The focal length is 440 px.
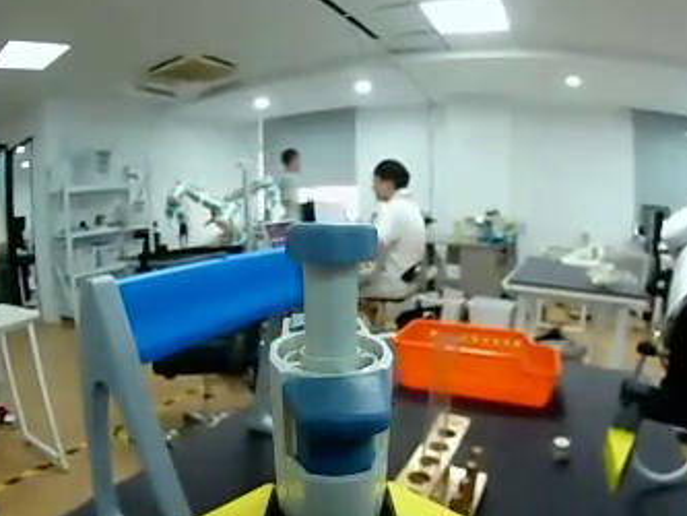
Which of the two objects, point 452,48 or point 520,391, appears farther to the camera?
point 452,48

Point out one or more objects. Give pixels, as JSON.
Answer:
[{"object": "pipette", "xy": [331, 490]}]

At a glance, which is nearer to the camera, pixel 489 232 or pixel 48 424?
pixel 48 424

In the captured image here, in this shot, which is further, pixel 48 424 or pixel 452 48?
pixel 452 48

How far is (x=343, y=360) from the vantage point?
77 millimetres

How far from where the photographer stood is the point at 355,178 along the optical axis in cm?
618.2

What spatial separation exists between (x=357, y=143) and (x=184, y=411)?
186.89 inches

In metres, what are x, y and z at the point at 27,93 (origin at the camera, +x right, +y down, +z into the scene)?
(-3.402, -1.979, 3.684)

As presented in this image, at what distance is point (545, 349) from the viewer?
2.451 feet

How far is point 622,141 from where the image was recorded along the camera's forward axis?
450.3 cm

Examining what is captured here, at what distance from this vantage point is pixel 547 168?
4963 mm

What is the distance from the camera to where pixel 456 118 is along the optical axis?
5312 millimetres

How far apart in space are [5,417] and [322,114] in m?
5.577

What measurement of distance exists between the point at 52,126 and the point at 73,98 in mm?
440

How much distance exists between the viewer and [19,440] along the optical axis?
171.2cm

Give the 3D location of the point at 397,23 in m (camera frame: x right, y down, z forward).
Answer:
(0.458, -1.991, 3.307)

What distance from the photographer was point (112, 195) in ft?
15.229

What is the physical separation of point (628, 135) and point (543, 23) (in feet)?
7.954
